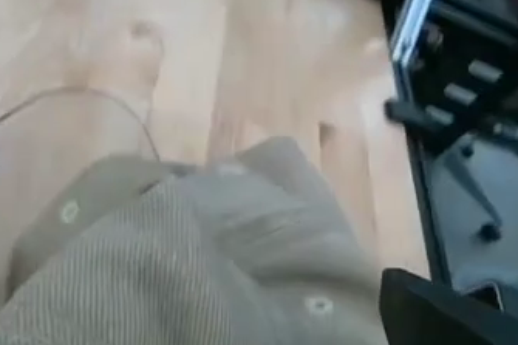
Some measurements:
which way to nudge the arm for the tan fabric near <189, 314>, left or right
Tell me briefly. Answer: Compared with the jaws, the tan fabric near <189, 314> is off to the left.
